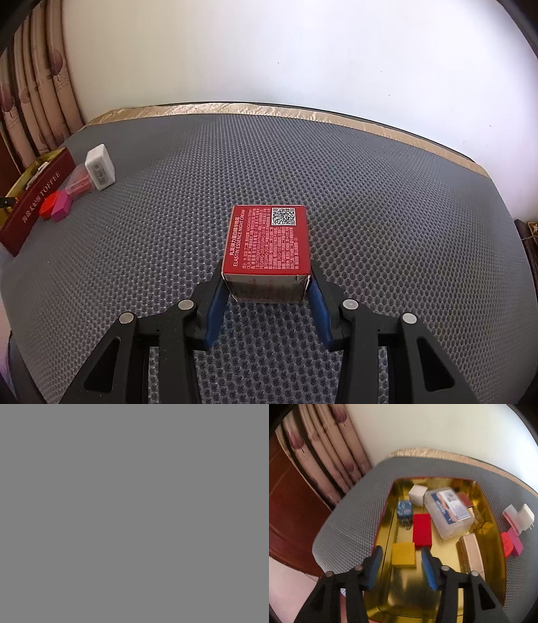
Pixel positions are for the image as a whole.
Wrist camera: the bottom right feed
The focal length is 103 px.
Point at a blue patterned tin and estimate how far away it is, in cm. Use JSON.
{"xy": [404, 509], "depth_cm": 17.7}
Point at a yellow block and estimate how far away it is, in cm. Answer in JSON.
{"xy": [403, 554], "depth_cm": 12.4}
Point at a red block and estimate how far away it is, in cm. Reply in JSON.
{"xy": [422, 529], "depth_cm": 15.6}
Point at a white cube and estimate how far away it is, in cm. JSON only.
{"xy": [418, 494], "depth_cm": 18.1}
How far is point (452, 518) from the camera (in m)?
0.14
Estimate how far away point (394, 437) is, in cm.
40.7
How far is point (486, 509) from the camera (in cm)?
12.9
